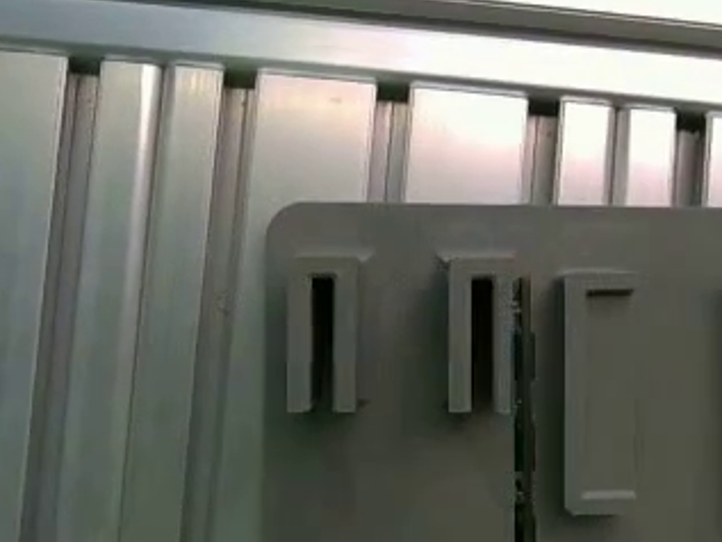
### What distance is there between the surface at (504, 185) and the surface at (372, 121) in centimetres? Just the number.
3.8

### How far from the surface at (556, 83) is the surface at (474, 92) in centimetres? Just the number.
2.2

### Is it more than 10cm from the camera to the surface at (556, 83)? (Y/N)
Y.

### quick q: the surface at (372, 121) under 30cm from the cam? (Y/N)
Y.

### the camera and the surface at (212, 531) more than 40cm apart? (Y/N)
N.

